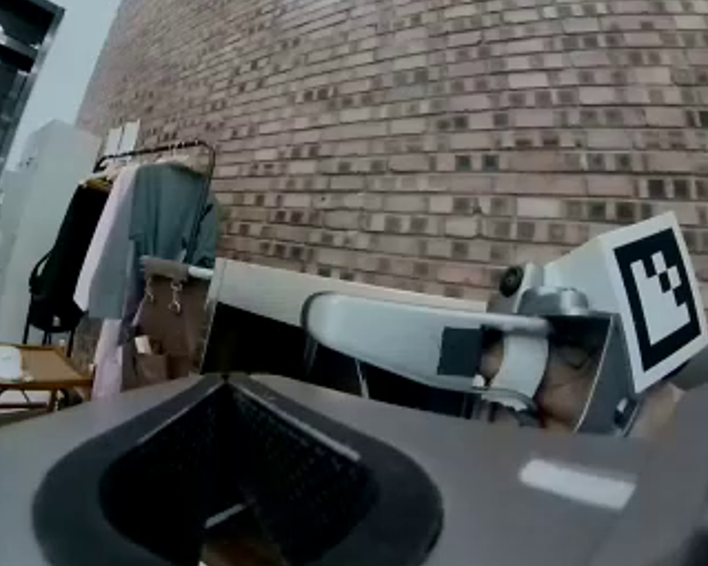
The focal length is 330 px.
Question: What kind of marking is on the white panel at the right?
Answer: A black-and-white square fiducial marker

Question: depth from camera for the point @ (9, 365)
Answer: ~55.9 cm

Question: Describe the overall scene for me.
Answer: The view is tilted, with a dark grey surface holding a black-rimmed opening in the foreground and a pale rounded device with a black-and-white marker behind it. A brick wall fills most of the background. On the left, clothes hang on a black rack near a small wooden table.

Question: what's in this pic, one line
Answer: A wrist or gripper camera view of grey and white equipment in front of a brick wall, with a clothes rack off to the left.

